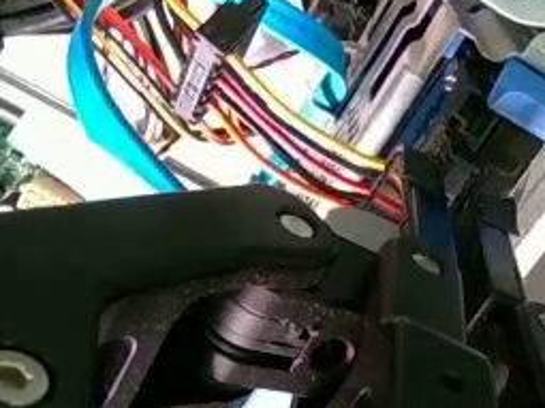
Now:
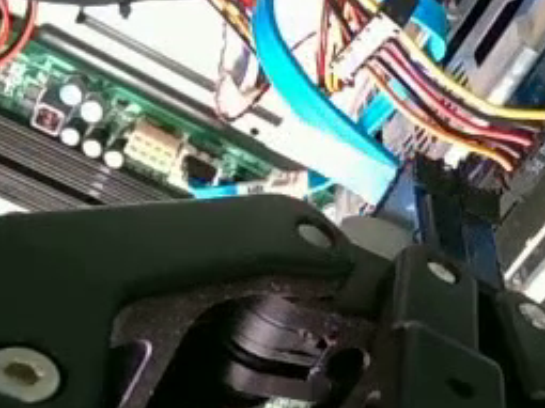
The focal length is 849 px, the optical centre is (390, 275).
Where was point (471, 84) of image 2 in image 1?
[357, 126]
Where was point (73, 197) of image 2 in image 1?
out of view
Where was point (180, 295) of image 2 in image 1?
on the gripper
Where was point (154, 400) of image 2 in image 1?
on the gripper
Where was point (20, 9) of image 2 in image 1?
out of view
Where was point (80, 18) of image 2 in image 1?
out of view
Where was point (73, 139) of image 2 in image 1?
out of view
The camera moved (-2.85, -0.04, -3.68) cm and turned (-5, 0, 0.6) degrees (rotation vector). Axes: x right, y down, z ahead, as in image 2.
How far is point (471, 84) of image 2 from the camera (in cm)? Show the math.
Same point in image 1: (357, 126)
Lens distortion: small
With the camera's turn undone = (357, 126) rotated by (5, 0, -0.6) degrees = (354, 49)
Shift in x = 354 − 471 = -117 px
Pixels from centre = 354 − 390 = -36 px
Depth = (focal length × move right − pixels from centre × move ahead) ÷ shift = (849 × (-2.85) − (-36) × (-3.68)) ÷ (-117) = (-2419.65 − 132.48) ÷ (-117) = -2552.13 ÷ (-117) = 21.8 cm
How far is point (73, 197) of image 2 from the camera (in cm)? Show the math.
Same point in image 1: out of view, so can't triangulate
Estimated depth ≈ 35.0 cm
